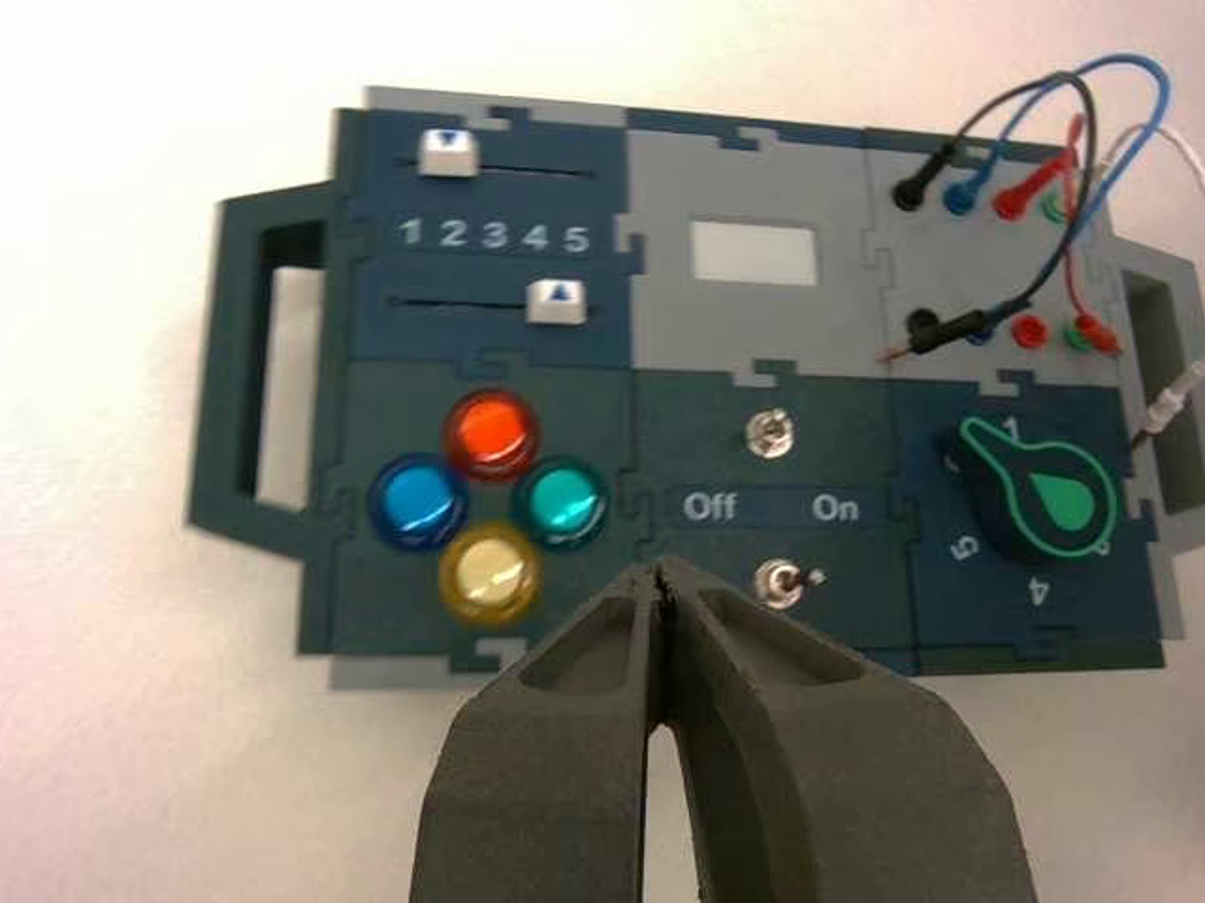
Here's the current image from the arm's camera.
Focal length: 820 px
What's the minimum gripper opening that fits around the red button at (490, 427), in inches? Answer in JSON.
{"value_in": 1.2}

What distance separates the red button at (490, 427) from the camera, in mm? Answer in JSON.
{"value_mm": 270}

